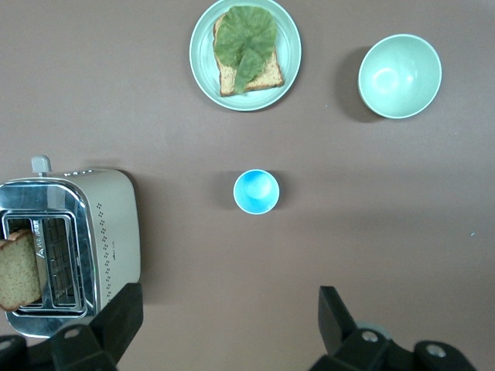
If you extend the line from the toaster seen at column 80, row 214 through the blue cup seen at column 257, row 191 beyond the blue cup seen at column 257, row 191, does it keep heading left or right horizontally?
right

If the picture were rotated 90 degrees clockwise, would the toaster seen at column 80, row 214 appear below or above the blue cup seen at column 257, row 191?
above

